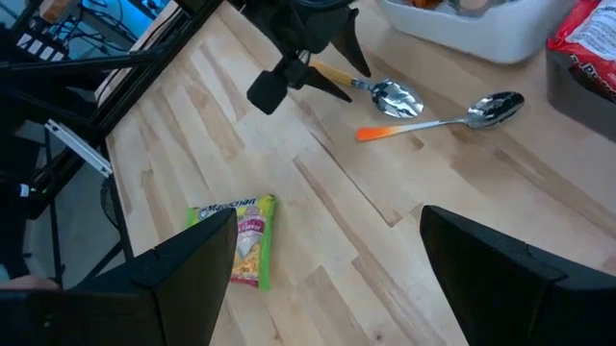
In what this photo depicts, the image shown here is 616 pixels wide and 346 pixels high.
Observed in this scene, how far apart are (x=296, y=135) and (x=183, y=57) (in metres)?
0.370

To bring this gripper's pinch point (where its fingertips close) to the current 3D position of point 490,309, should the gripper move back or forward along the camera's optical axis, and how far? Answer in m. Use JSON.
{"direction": "back", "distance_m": 0.029}

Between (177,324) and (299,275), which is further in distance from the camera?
(299,275)

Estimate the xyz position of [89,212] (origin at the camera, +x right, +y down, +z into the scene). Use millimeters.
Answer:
(-1619, 310, 2308)

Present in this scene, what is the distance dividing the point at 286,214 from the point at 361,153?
0.122 metres

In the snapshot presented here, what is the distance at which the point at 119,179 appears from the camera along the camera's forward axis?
2.026 ft

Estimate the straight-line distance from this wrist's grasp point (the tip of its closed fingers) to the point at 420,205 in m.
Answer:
0.240

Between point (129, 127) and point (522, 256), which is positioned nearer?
point (522, 256)

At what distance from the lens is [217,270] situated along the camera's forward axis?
89 millimetres

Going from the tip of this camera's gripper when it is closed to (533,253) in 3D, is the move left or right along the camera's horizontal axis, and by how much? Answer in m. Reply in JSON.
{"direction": "right", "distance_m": 0.043}

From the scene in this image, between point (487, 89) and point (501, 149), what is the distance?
0.068 meters

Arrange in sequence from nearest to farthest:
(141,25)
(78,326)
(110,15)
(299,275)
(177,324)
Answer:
(78,326) → (177,324) → (299,275) → (110,15) → (141,25)

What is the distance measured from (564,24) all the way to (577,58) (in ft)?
0.092

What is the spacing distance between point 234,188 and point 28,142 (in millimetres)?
3778

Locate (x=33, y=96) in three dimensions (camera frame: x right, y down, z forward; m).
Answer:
(-0.517, -0.141, 0.586)

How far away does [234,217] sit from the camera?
0.346ft

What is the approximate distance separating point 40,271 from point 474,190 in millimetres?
3106

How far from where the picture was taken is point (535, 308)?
0.066 metres

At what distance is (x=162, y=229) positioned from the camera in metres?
0.509

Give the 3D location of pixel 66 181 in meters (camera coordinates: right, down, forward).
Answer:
(-0.566, 0.023, 0.732)

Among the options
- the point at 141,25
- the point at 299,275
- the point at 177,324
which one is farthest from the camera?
the point at 141,25

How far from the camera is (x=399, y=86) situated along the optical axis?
37.5 centimetres

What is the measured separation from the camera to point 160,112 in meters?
0.619

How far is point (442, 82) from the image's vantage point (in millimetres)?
352

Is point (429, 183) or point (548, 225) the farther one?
point (429, 183)

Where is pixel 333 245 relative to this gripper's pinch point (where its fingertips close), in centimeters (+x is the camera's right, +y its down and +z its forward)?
(2.0, 6.6, 24.8)

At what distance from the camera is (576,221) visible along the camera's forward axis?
25.8 centimetres
